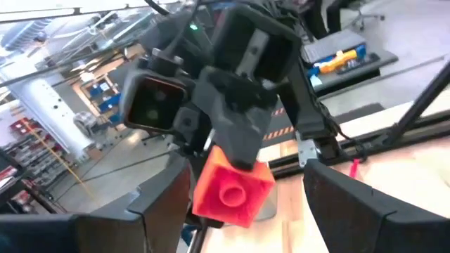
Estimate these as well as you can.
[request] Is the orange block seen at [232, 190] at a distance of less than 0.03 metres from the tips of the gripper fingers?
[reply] Yes.
